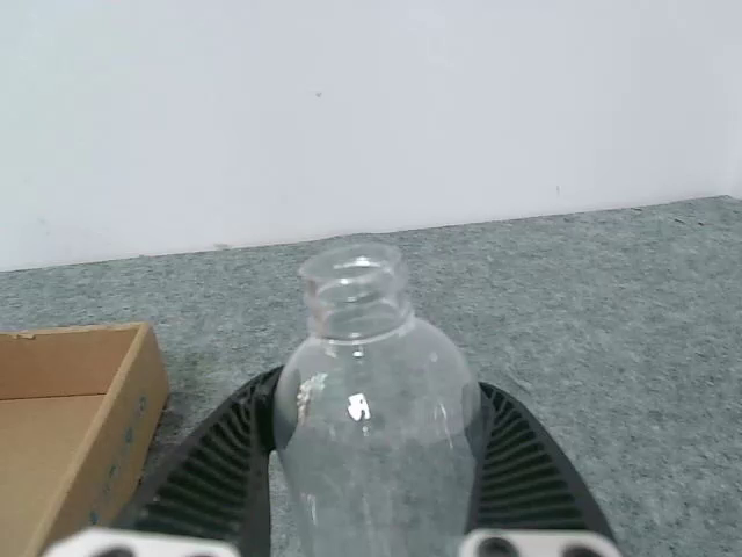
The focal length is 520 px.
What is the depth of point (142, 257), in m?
0.471
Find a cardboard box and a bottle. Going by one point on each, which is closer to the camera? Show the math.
Cardboard box: pixel (84, 389), depth ~ 32.2 cm
Bottle: pixel (377, 412), depth ~ 10.6 cm
Depths: 10.6 < 32.2
Closer: bottle
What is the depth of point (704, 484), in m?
0.269
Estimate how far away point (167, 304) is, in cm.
40.8
